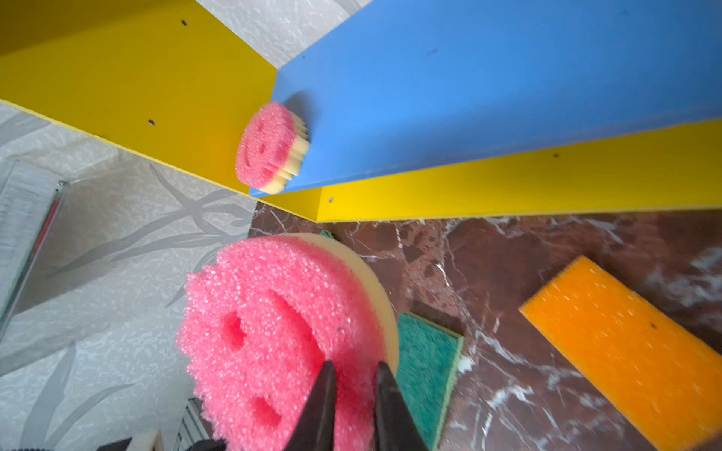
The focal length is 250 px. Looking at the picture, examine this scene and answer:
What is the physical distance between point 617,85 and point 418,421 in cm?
30.2

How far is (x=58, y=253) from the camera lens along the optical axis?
0.463 m

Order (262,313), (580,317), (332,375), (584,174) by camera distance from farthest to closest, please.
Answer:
(584,174) > (580,317) > (262,313) > (332,375)

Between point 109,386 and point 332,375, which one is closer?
point 332,375

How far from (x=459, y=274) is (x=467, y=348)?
0.074 metres

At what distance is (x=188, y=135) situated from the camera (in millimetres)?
315

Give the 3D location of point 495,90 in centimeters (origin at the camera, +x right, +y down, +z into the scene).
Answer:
(9.5, -8.5, 16.8)

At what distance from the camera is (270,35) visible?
1.536 ft

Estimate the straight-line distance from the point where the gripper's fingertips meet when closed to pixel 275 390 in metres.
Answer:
0.034

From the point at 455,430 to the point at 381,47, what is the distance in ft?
1.225

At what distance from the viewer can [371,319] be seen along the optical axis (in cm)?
9.1

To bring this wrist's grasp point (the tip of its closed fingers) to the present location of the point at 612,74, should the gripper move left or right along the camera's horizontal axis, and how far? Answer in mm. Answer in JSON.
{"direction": "right", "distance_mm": 137}

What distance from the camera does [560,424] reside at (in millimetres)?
216

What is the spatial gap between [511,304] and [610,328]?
2.85 inches

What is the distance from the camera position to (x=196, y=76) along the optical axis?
0.322 meters

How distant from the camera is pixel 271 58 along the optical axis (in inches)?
20.64

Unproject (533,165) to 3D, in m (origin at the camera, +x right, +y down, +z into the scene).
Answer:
(0.189, -0.060, 0.263)

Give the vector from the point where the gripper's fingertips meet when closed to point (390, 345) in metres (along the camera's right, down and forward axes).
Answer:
(0.016, -0.009, 0.001)

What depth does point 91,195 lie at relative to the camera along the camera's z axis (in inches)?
19.16

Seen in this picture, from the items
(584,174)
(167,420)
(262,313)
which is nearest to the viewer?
(262,313)

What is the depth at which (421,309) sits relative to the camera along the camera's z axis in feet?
1.039

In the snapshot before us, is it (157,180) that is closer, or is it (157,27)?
(157,27)

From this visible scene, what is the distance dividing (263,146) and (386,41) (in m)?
0.166

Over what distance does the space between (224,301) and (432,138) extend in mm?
168

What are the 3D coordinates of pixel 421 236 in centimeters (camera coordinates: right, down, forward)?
(9.3, 1.2, 33.9)

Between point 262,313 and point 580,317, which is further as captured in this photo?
point 580,317

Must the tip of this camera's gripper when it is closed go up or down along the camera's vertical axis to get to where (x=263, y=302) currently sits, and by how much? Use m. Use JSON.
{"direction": "up", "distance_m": 0.021}
